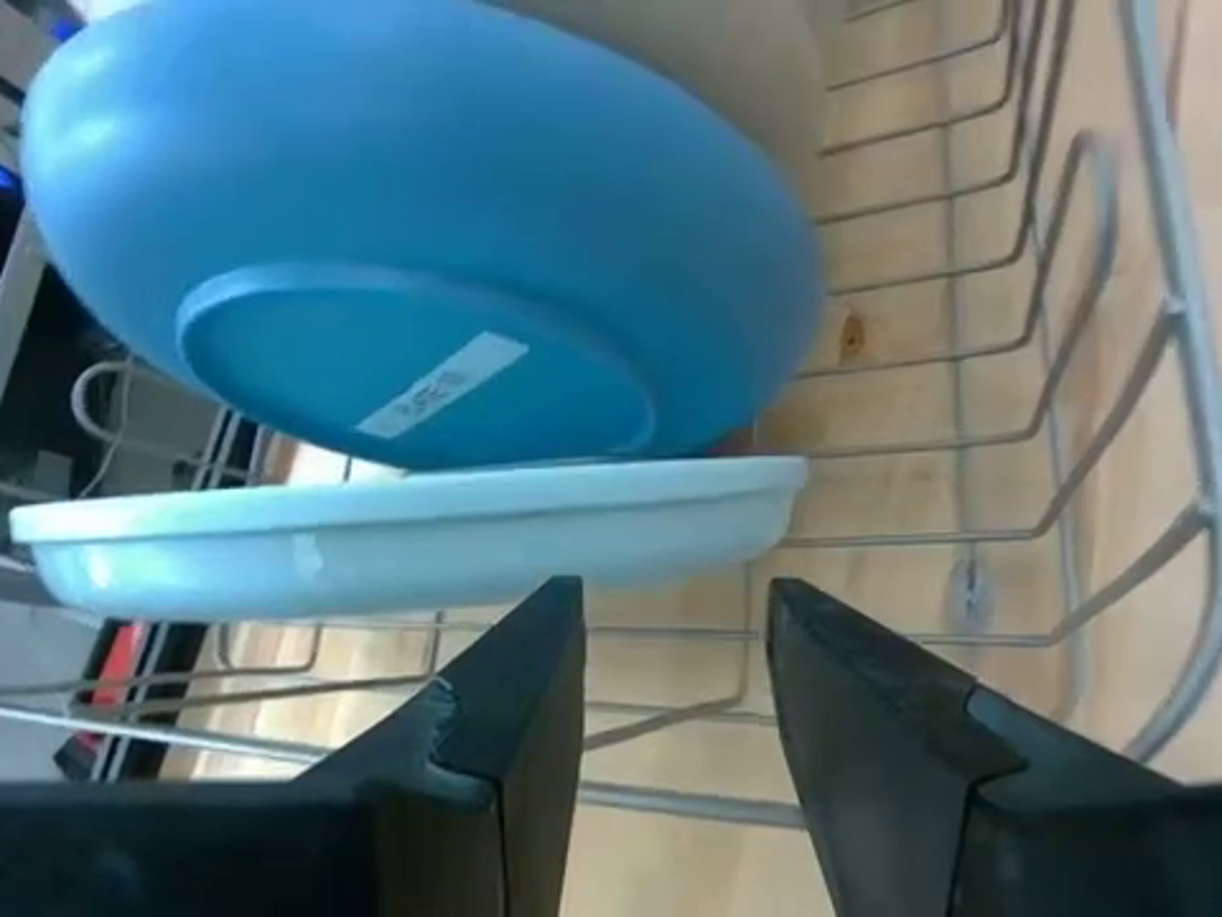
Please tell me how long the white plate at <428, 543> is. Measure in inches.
5.3

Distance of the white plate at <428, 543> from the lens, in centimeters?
13.1

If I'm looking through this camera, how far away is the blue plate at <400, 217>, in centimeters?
14.8

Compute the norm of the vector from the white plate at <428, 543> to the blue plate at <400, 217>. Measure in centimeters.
6.0

